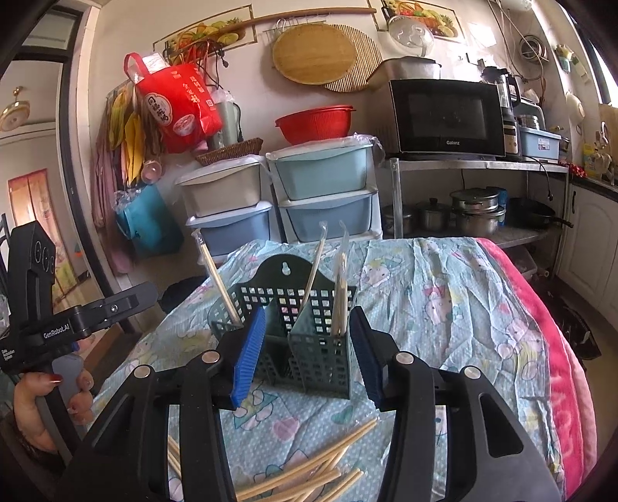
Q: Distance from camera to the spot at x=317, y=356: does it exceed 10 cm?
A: Yes.
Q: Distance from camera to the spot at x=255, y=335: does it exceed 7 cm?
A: Yes.
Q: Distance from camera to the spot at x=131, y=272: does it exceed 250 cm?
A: No.
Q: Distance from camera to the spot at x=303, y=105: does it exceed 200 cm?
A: No.
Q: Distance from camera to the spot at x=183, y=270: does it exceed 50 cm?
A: Yes.
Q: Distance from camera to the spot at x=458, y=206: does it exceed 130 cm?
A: No.
